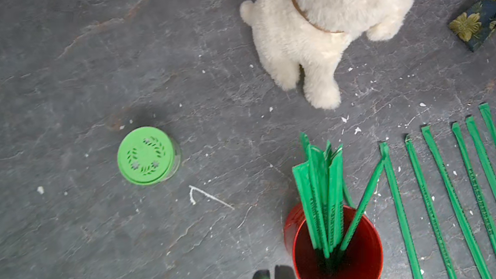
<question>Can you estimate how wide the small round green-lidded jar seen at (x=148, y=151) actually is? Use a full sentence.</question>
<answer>The physical width of the small round green-lidded jar seen at (x=148, y=151) comes out to 7.0 cm.</answer>
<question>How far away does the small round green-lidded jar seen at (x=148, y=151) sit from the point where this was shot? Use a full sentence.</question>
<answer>From where the picture was taken, the small round green-lidded jar seen at (x=148, y=151) is about 37.1 cm away.</answer>
